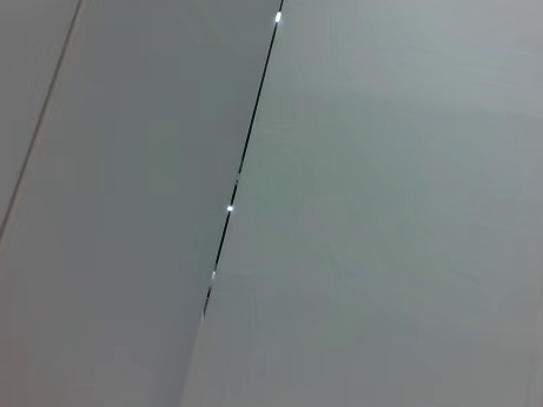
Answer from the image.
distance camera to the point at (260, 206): 36.5 in
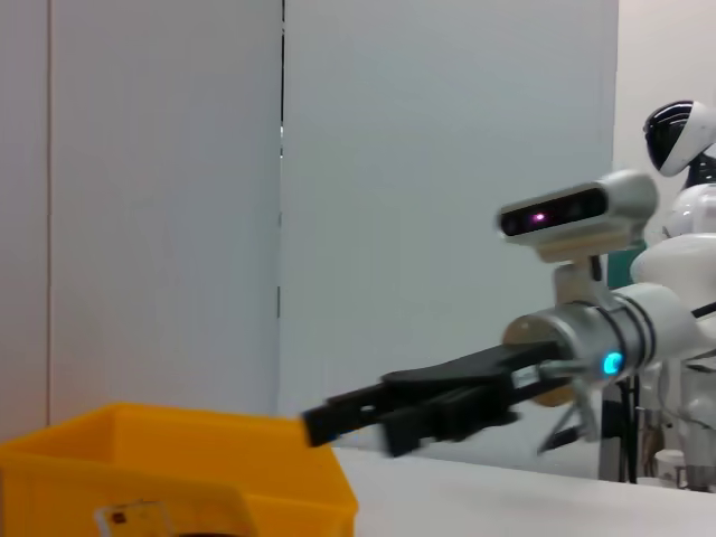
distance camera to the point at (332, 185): 33.9 in
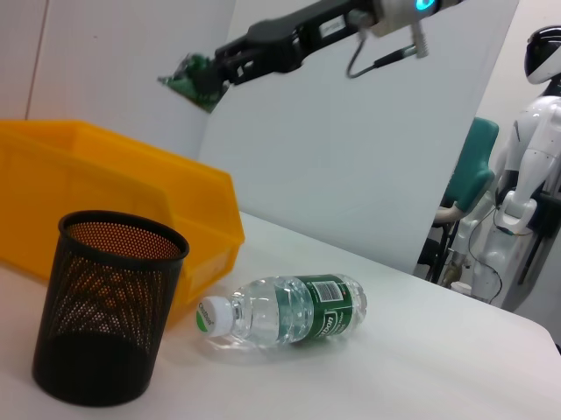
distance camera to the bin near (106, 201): 17.0 in
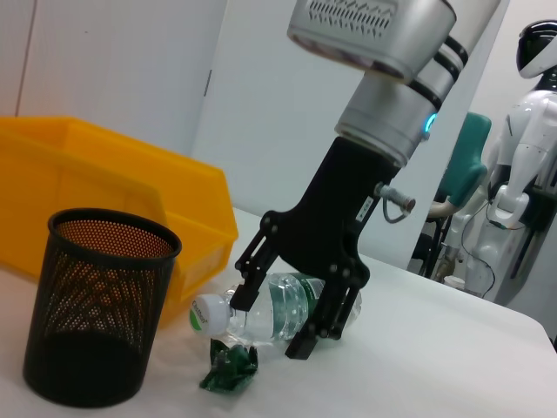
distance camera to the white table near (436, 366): 20.9 in
